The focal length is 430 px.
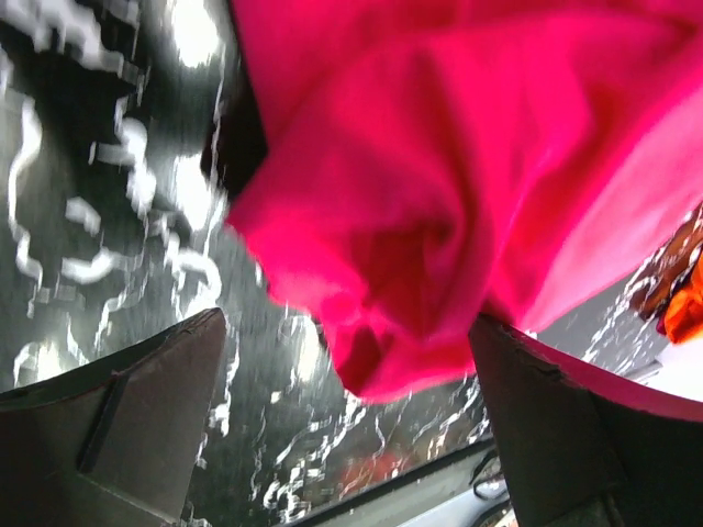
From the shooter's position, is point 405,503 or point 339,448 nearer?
point 339,448

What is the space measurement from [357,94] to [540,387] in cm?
8.9

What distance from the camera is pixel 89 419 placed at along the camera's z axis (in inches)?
2.85

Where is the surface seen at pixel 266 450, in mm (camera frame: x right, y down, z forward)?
(-57, 121, 282)

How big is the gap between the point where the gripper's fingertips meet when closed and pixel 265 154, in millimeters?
67

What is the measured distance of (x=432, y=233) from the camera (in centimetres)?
13.2

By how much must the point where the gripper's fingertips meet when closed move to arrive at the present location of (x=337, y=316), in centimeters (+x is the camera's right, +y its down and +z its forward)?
(-0.4, 0.0, 1.9)

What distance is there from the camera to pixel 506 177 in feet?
0.39

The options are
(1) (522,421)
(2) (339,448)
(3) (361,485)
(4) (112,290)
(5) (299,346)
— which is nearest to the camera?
(1) (522,421)

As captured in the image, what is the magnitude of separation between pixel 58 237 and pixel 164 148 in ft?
0.15

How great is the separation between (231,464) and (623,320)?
1.382ft

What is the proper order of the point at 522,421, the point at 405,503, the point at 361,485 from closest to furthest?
the point at 522,421, the point at 361,485, the point at 405,503

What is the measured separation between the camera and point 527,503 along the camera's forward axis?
0.326ft

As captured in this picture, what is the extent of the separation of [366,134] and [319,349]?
0.15 m

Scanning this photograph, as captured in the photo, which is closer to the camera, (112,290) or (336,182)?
(336,182)

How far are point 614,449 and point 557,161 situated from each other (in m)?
0.08

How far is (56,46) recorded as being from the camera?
10.8 centimetres

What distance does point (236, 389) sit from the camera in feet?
0.75

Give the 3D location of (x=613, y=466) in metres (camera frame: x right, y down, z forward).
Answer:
(0.041, 0.031, 0.067)

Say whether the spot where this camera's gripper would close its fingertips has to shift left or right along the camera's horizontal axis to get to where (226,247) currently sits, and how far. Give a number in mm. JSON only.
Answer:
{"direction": "left", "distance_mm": 48}

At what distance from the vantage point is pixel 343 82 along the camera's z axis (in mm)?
120

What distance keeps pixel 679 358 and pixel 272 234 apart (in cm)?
81.6

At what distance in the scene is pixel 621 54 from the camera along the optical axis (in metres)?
0.12

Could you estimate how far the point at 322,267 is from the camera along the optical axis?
0.481ft

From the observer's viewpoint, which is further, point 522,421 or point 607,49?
point 607,49

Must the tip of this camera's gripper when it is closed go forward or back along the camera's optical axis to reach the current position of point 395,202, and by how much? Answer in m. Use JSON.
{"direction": "back", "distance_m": 0.022}

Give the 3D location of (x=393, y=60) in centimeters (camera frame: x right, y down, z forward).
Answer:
(1.1, -5.8, 11.9)
